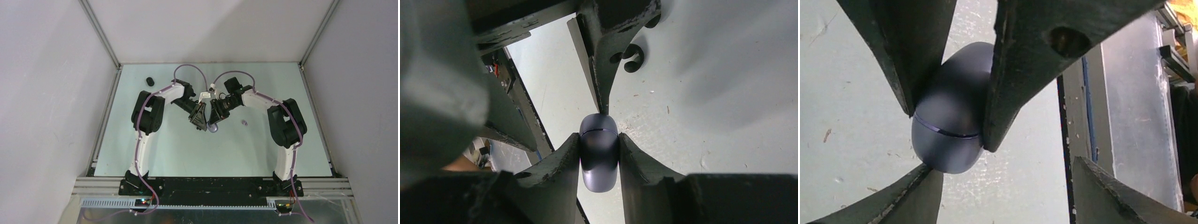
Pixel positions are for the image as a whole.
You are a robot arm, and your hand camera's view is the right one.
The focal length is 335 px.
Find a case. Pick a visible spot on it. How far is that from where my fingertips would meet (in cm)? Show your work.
Where the fingertips would meet: at (1008, 167), depth ≈ 14.9 cm
Case: at (948, 124), depth ≈ 10.9 cm
Forward = object depth − fingertip depth = 10.9 − 14.9 = -4.0 cm
Right of the fingertips ≈ -1.9 cm
Down from the fingertips ≈ -1.9 cm
Total distance = √(forward² + right² + down²) = √((-4.0)² + (-1.9)² + (-1.9)²) = 4.8 cm
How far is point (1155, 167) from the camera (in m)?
0.626
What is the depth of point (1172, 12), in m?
0.848
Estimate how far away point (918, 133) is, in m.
0.113
